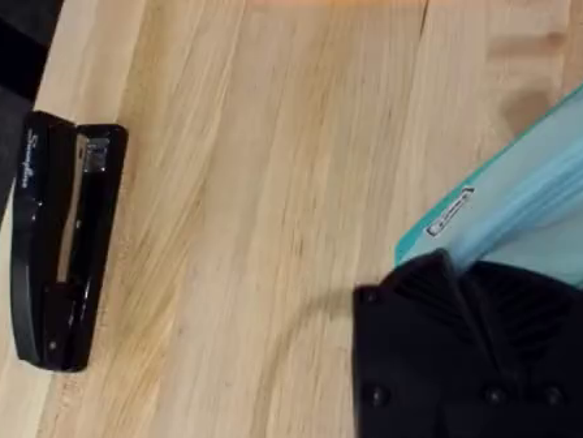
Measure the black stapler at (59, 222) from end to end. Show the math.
Real size ~ 16.5 cm
Opposite edges: (35, 365), (76, 127)
Size in pixels = sqrt((76 - 35)**2 + (365 - 127)**2) = 242 px
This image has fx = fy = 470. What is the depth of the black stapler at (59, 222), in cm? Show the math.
Depth = focal length * real size / size in pixels = 470 * 16.5 / 242 = 32.0 cm
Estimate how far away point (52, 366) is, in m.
0.33
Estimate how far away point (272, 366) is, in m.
0.31
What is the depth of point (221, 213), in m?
0.34
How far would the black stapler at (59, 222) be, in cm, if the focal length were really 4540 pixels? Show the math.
Depth = focal length * real size / size in pixels = 4540 * 16.5 / 242 = 309.5 cm
